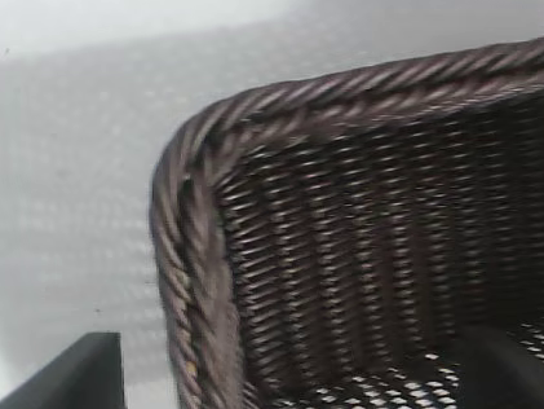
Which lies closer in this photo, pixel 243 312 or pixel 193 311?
pixel 193 311

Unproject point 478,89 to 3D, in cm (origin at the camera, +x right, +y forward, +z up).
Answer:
(6.4, 20.7, 3.6)

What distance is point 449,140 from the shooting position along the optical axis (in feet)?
1.036

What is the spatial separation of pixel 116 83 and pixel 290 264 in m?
0.109

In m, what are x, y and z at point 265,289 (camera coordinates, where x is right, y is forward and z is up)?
(-0.003, 0.302, -0.038)

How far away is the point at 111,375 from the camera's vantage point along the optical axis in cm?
11.1

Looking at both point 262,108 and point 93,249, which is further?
point 93,249

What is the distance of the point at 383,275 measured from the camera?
1.040 feet

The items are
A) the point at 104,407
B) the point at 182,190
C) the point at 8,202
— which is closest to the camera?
the point at 104,407

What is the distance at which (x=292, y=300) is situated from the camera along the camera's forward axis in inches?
12.08

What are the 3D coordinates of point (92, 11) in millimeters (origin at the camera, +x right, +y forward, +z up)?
(-73, 280, 79)

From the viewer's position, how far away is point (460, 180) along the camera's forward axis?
1.052 ft

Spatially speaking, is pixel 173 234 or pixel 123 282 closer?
pixel 173 234

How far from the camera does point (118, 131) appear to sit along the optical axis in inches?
11.37

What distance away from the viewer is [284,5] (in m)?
0.300

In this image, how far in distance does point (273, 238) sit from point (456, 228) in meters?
0.094

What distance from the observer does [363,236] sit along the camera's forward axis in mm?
310

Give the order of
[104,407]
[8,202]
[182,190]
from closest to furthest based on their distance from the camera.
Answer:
[104,407]
[182,190]
[8,202]

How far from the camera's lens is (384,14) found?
31.3cm

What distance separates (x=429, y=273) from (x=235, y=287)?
9.7 cm

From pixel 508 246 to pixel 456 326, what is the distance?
48 mm

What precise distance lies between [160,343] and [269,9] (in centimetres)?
15.9

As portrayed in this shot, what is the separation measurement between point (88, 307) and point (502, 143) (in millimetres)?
209
